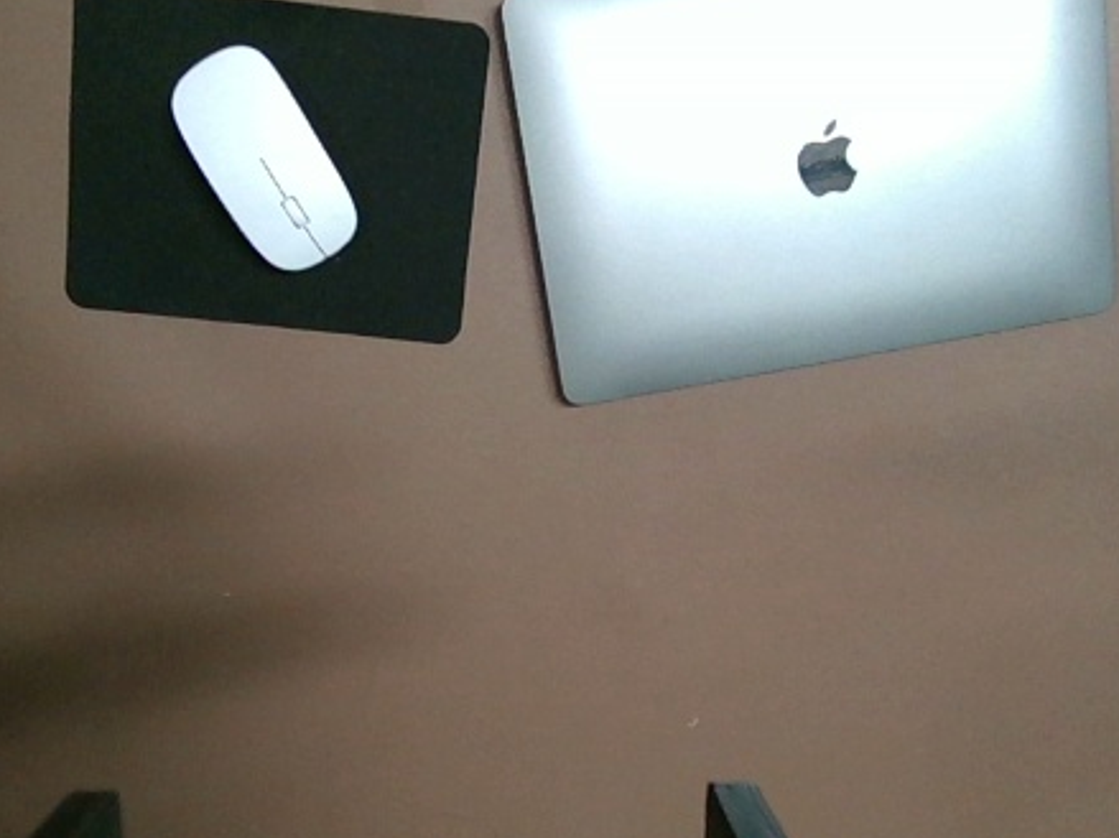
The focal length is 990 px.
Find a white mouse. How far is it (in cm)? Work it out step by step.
Pixel: (251, 138)
Opposite edges: (202, 59), (325, 259)
Size in pixels = sqrt((325 - 202)^2 + (259 - 59)^2) = 235 px
Physical size ≈ 11.1 cm
Distance = focal length * physical size / size in pixels = 990 * 11.1 / 235 = 46.8 cm
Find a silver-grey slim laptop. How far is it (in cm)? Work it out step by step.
Pixel: (816, 151)
Opposite edges: (530, 200), (1108, 101)
Size in pixels = sqrt((1108 - 530)^2 + (200 - 101)^2) = 586 px
Physical size ≈ 30.2 cm
Distance = focal length * physical size / size in pixels = 990 * 30.2 / 586 = 51.0 cm
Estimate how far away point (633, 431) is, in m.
0.54
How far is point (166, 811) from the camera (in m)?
0.58
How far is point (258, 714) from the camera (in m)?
0.57
